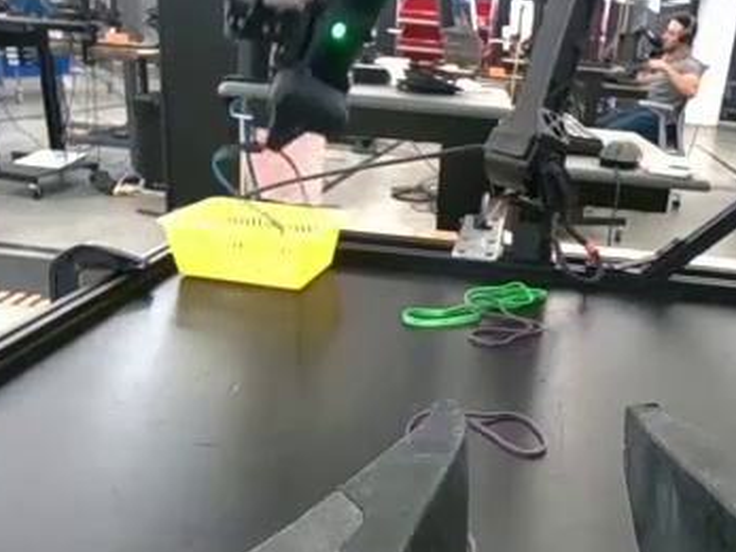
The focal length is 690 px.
The point at [654, 395] is at a depth of 49.4 centimeters.
Seen from the camera, the point at [541, 257] lies at a depth of 75.2 centimeters.
Between the point at [671, 438] and the point at [39, 66], the object deeper in the scene is the point at [39, 66].
